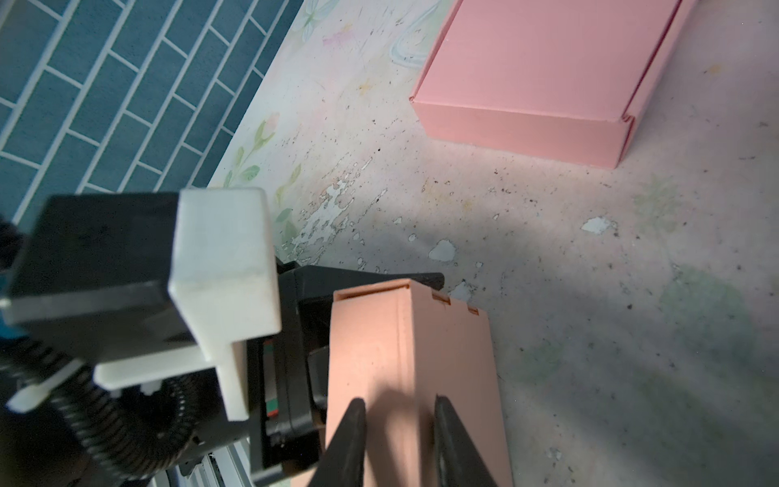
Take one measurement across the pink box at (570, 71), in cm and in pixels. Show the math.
Actual size ≈ 15.4 cm
Edges: (431, 50), (656, 84)
Size in the image = sqrt((656 - 431)^2 + (84 - 50)^2) = 228 px
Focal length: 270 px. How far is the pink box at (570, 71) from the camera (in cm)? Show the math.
Distance = focal length * actual size / size in the image = 270 * 15.4 / 228 = 18.2 cm
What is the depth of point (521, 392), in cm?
16.8
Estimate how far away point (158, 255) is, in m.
0.060
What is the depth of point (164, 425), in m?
0.115
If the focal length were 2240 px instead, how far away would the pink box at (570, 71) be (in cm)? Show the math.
Distance = focal length * actual size / size in the image = 2240 * 15.4 / 228 = 151.3 cm
